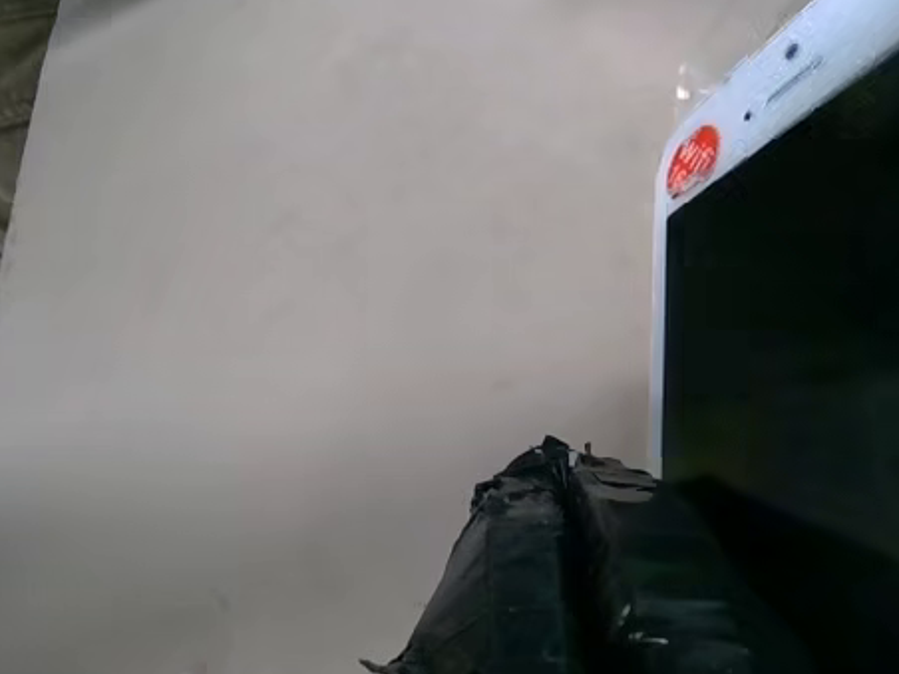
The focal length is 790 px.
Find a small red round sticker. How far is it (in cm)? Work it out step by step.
Position in the image: (695, 158)
Edges: (666, 188), (718, 136)
Size in the image = sqrt((718 - 666)^2 + (188 - 136)^2) = 74 px
Real size ≈ 1.2 cm
Depth = focal length * real size / size in the image = 790 * 1.2 / 74 = 12.8 cm
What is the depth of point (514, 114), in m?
0.155
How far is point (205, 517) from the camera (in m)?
0.145
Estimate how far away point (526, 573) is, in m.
0.066
